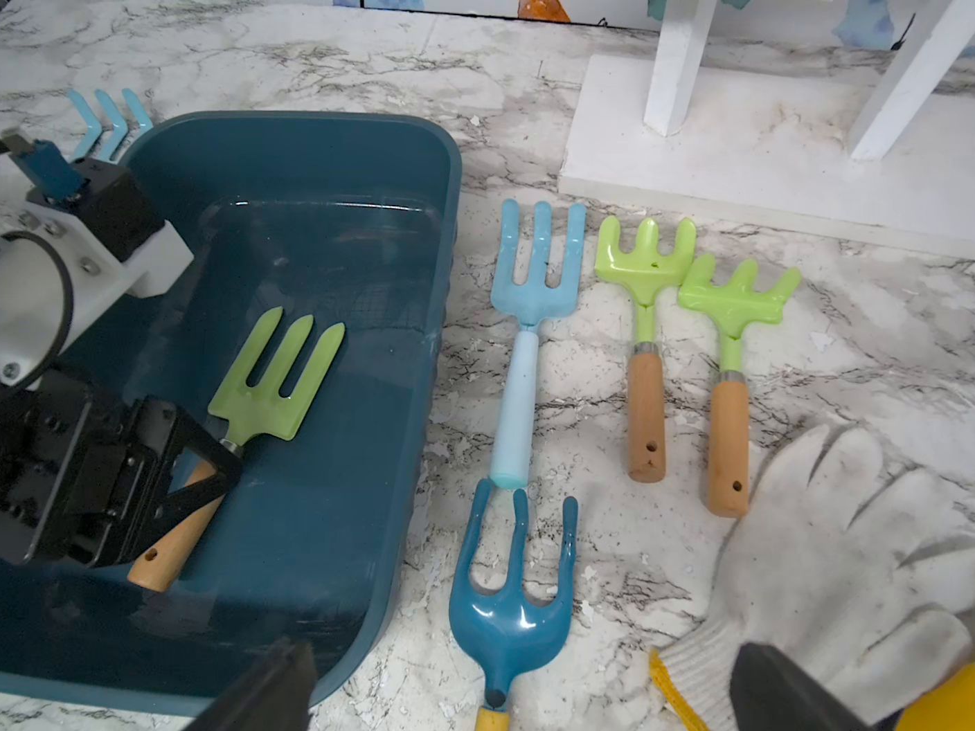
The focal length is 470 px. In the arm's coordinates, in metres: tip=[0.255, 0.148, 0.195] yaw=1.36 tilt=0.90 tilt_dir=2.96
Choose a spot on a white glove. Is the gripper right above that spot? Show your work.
White glove: pixel (850, 562)
Going straight down, the gripper lands at: (522, 658)
Error right in the picture: about 0.187 m
Error up in the picture: about 0.047 m
Picture right, in the arm's axes = (cos(yaw), sin(yaw)) = (cos(1.36), sin(1.36)) = (0.209, 0.978)
Picture up, in the arm's axes = (-sin(yaw), cos(yaw)) = (-0.978, 0.209)
Move = error right * picture right + error up * picture up = 0.187 * (0.209, 0.978) + 0.047 * (-0.978, 0.209) = (-0.007, 0.193) m
New position = tip + move = (0.255, 0.148) + (-0.007, 0.193) = (0.248, 0.341) m
Length of the move = sqrt((-0.007)^2 + 0.193^2) = 0.193 m
Lined up (within 0.02 m)? 0.193 >= 0.02, so no
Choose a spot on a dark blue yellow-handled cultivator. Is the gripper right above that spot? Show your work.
Dark blue yellow-handled cultivator: pixel (507, 617)
Going straight down, the gripper lands at: (522, 658)
Error right in the picture: about -0.008 m
Error up in the picture: about 0.019 m
Picture right, in the arm's axes = (cos(yaw), sin(yaw)) = (cos(1.36), sin(1.36)) = (0.209, 0.978)
Picture up, in the arm's axes = (-sin(yaw), cos(yaw)) = (-0.978, 0.209)
Move = error right * picture right + error up * picture up = -0.008 * (0.209, 0.978) + 0.019 * (-0.978, 0.209) = (-0.020, -0.004) m
New position = tip + move = (0.255, 0.148) + (-0.020, -0.004) = (0.235, 0.144) m
Length of the move = sqrt((-0.020)^2 + (-0.004)^2) = 0.02040 m
Lined up (within 0.02 m)? 0.02040 >= 0.02, so no
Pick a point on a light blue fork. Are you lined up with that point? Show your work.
Light blue fork: pixel (535, 289)
Going straight down, the gripper lands at: (522, 658)
Error right in the picture: about 0.011 m
Error up in the picture: about 0.231 m
Picture right, in the arm's axes = (cos(yaw), sin(yaw)) = (cos(1.36), sin(1.36)) = (0.209, 0.978)
Picture up, in the arm's axes = (-sin(yaw), cos(yaw)) = (-0.978, 0.209)
Move = error right * picture right + error up * picture up = 0.011 * (0.209, 0.978) + 0.231 * (-0.978, 0.209) = (-0.224, 0.059) m
New position = tip + move = (0.255, 0.148) + (-0.224, 0.059) = (0.031, 0.207) m
Length of the move = sqrt((-0.224)^2 + 0.059^2) = 0.232 m
Lined up (within 0.02 m)? 0.232 >= 0.02, so no
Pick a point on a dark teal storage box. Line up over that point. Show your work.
Dark teal storage box: pixel (310, 503)
Going straight down, the gripper lands at: (522, 658)
Error right in the picture: about -0.135 m
Error up in the picture: about 0.082 m
Picture right, in the arm's axes = (cos(yaw), sin(yaw)) = (cos(1.36), sin(1.36)) = (0.209, 0.978)
Picture up, in the arm's axes = (-sin(yaw), cos(yaw)) = (-0.978, 0.209)
Move = error right * picture right + error up * picture up = -0.135 * (0.209, 0.978) + 0.082 * (-0.978, 0.209) = (-0.108, -0.115) m
New position = tip + move = (0.255, 0.148) + (-0.108, -0.115) = (0.147, 0.033) m
Length of the move = sqrt((-0.108)^2 + (-0.115)^2) = 0.158 m
Lined up to begin with (within 0.02 m)? 0.158 >= 0.02, so no
